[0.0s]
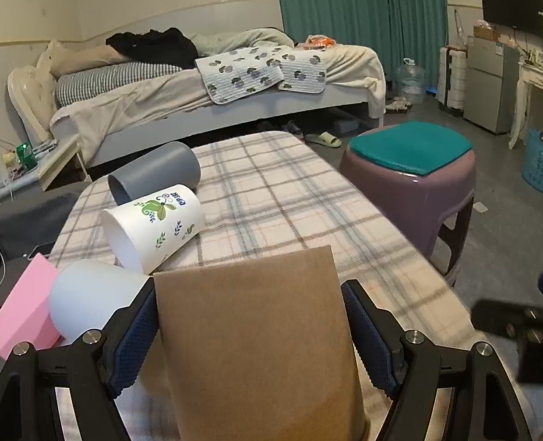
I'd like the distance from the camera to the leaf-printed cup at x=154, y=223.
approximately 204 mm
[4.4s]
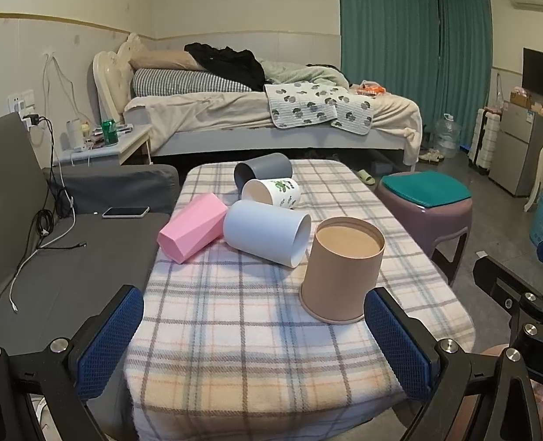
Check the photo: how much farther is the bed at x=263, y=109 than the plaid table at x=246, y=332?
approximately 1237 mm
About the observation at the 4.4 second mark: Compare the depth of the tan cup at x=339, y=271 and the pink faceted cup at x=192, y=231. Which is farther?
the pink faceted cup
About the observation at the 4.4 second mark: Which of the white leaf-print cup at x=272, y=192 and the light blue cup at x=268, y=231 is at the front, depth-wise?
the light blue cup
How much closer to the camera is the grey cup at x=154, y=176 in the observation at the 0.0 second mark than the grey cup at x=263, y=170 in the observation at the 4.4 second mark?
212 mm
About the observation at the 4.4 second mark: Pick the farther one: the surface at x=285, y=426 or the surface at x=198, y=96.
the surface at x=198, y=96
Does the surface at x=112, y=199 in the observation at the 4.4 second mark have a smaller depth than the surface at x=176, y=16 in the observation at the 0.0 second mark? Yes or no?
yes
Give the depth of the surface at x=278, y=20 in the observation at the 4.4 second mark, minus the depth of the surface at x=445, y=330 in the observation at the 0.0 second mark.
2216 mm
